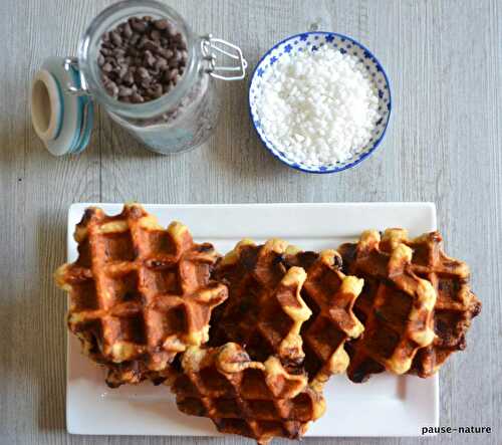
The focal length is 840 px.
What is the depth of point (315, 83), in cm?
69.0
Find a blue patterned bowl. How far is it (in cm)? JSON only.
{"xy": [312, 46], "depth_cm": 70.7}
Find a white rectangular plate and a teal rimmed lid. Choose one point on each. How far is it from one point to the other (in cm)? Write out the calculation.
White rectangular plate: at (340, 393), depth: about 69.2 cm
Teal rimmed lid: at (60, 107), depth: about 67.1 cm
Difference across the image: about 32.5 cm
Depth difference = 69.2 - 67.1 = 2.1 cm
Straight-line distance = sqrt(difference across the image^2 + depth difference^2) = sqrt(32.5^2 + 2.1^2) = 32.6 cm
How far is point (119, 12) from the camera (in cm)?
62.1
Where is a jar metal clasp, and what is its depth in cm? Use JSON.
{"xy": [227, 51], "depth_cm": 72.8}
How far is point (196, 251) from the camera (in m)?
0.622
